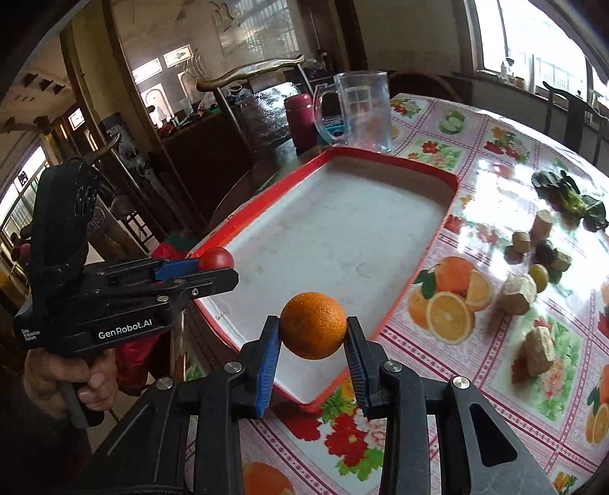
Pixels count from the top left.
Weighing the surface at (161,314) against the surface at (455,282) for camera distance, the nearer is the surface at (161,314).
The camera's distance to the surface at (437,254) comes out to 8.2 inches.
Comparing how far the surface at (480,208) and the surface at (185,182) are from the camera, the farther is the surface at (185,182).
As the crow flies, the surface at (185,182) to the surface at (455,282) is 49.2 inches.
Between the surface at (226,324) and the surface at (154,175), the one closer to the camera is the surface at (226,324).
